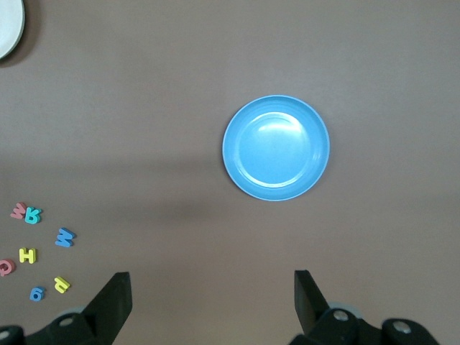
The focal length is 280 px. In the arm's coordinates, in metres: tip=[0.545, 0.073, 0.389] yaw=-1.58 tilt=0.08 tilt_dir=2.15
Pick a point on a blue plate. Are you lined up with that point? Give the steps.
Blue plate: at (276, 148)
Spot straight below the gripper: (236, 174)
Offset right in the image ≈ 0.077 m
Offset up in the image ≈ 0.048 m
Image right, in the arm's axes = (cos(yaw), sin(yaw)) = (cos(-1.58), sin(-1.58)) = (-0.009, -1.000)
Image up, in the arm's axes = (-sin(yaw), cos(yaw)) = (1.000, -0.009)
Move = offset right × image right + offset up × image up = 0.077 × (-0.009, -1.000) + 0.048 × (1.000, -0.009) = (0.047, -0.077) m
Target = tip + move = (0.545, 0.073) + (0.047, -0.077) = (0.592, -0.004) m
Length of the move = √(0.047² + (-0.077)²) = 0.090 m
Lined up (within 0.02 m)? 0.090 ≥ 0.02, so no
